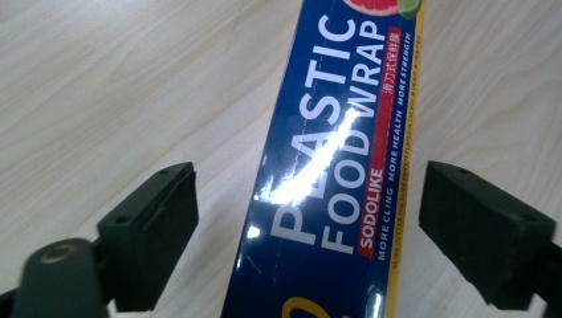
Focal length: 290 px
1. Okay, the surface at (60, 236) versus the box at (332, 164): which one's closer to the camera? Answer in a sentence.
That's the box at (332, 164).
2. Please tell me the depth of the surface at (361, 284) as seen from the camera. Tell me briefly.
Depth: 3.1 inches.
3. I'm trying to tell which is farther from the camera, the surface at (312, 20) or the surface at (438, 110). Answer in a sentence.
I think the surface at (438, 110).
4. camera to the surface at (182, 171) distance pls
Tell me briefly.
About 3.5 inches.
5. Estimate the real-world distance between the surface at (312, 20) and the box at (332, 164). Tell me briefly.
Estimated: 2.1 inches.
